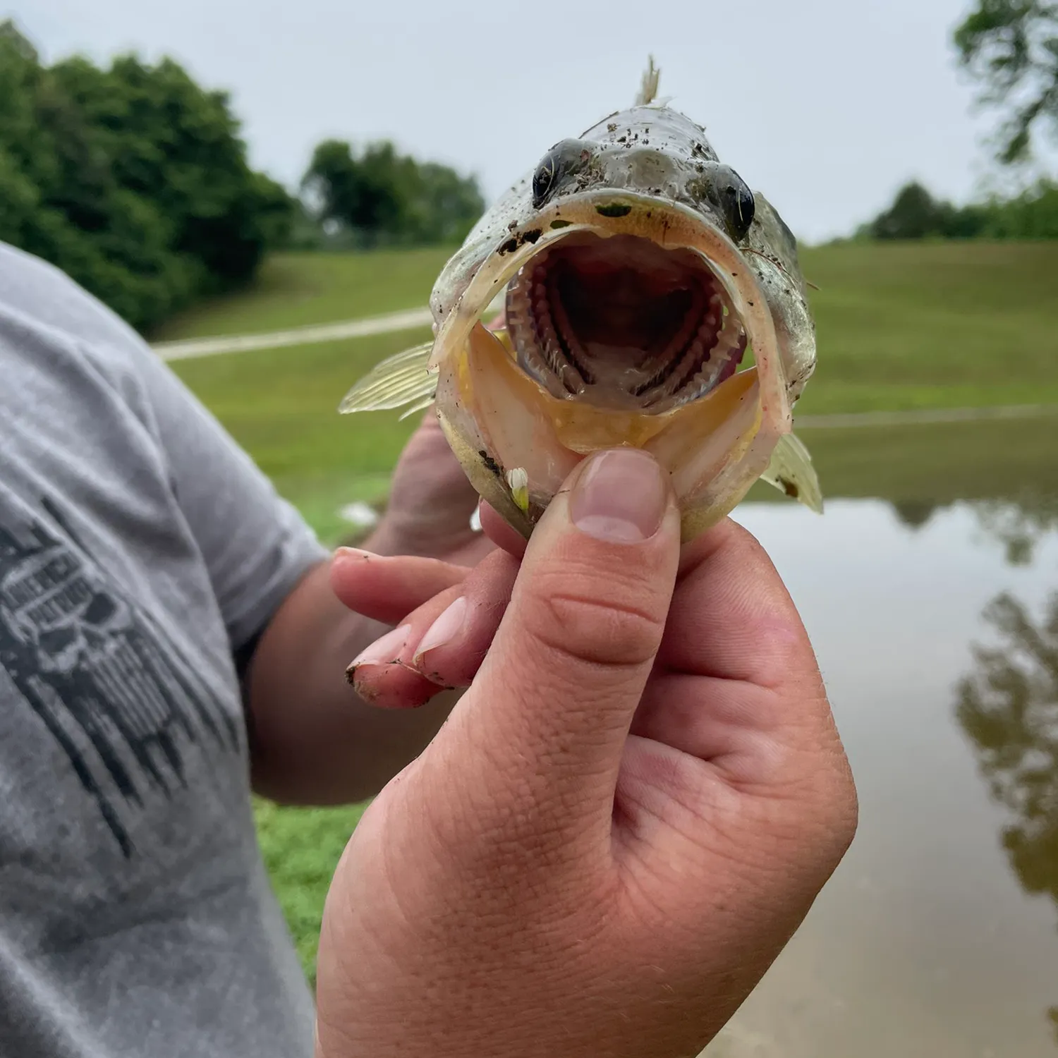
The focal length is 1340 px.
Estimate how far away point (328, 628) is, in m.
0.344
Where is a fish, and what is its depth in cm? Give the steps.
Location: (618, 327)
Endpoints: (343, 412), (795, 259)
Size in the image = √((795 − 343)² + (412 − 259)²) = 477 px
Actual size ≈ 8.3 cm
Distance = focal length × actual size ÷ size in the image = 1340 × 8.3 ÷ 477 = 23.3 cm
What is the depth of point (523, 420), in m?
0.231
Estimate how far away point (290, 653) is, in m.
0.348
